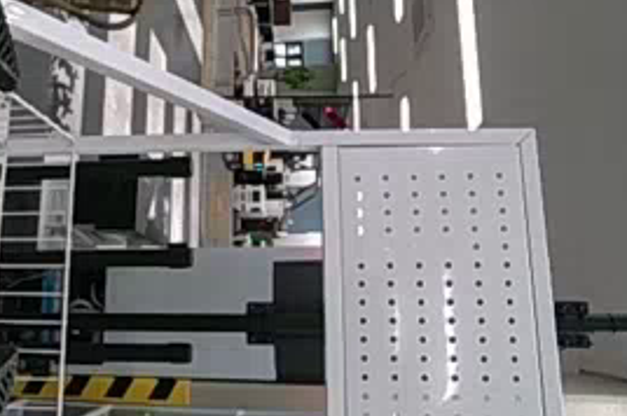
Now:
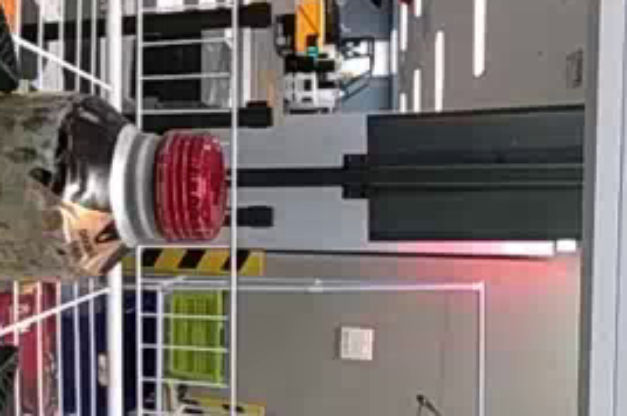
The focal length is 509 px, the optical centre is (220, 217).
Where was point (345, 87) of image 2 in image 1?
[293, 197]
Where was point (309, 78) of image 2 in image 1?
[258, 189]
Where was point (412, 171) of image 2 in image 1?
[309, 319]
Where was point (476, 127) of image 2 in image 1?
hidden
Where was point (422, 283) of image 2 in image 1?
hidden
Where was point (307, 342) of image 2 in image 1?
out of view
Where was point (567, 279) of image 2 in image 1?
hidden
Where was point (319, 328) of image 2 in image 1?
out of view
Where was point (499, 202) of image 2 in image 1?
hidden
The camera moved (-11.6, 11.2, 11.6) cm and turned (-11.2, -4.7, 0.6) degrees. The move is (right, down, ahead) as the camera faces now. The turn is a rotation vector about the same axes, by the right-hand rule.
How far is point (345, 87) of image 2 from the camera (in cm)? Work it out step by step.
In image 1: (293, 197)
Lens distortion: small
Corrected for the turn = (293, 197) rotated by (11.2, 4.7, -0.6) degrees = (338, 93)
Shift in x = 338 − 345 = -7 px, too small to triangulate
Depth by eye ≈ 844.3 cm
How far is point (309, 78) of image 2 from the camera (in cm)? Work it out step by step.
In image 1: (258, 189)
Lens distortion: small
Corrected for the turn = (258, 189) rotated by (11.2, 4.7, -0.6) degrees = (301, 85)
Shift in x = 301 − 309 = -8 px, too small to triangulate
Depth by eye ≈ 822.3 cm
